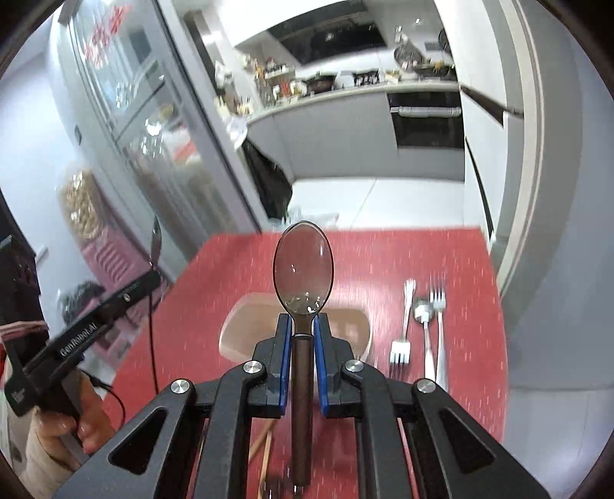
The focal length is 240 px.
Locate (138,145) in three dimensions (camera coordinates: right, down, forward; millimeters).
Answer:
(-640, -460, 680)

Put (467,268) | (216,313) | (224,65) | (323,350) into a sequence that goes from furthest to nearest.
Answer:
1. (224,65)
2. (216,313)
3. (467,268)
4. (323,350)

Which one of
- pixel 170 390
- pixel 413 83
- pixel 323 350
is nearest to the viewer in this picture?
pixel 170 390

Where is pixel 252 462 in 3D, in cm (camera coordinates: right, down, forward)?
(-6.5, 26.8, 22.5)

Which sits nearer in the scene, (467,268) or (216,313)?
(467,268)

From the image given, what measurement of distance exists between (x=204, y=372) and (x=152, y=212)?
98.8 cm

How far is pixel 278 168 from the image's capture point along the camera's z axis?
38.81 inches

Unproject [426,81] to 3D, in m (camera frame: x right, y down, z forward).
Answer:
(0.884, -1.272, 1.116)

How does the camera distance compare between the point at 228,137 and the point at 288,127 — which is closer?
the point at 228,137

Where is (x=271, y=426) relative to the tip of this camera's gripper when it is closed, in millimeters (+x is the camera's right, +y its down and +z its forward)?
(-41, 187, 135)

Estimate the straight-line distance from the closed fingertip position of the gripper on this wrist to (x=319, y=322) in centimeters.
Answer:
1.9

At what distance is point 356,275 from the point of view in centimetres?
42.3

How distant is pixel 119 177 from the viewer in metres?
0.838

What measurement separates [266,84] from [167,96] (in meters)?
1.974

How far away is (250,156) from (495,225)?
34.76 inches

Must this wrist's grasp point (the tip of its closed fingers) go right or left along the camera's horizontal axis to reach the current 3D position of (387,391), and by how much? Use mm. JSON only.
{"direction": "right", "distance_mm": 27}

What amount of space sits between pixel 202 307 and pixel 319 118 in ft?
5.987

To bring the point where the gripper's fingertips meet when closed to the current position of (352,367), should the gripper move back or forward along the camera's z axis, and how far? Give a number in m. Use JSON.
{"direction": "back", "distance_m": 0.050}

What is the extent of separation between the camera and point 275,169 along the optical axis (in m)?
0.980

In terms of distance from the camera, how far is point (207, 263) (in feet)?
2.034

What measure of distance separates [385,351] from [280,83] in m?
2.572

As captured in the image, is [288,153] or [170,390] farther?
[288,153]

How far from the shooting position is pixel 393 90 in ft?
4.098

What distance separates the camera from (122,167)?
828mm

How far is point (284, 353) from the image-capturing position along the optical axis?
3.58 inches

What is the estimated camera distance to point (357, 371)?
3.02 inches

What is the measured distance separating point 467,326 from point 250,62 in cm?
262.3
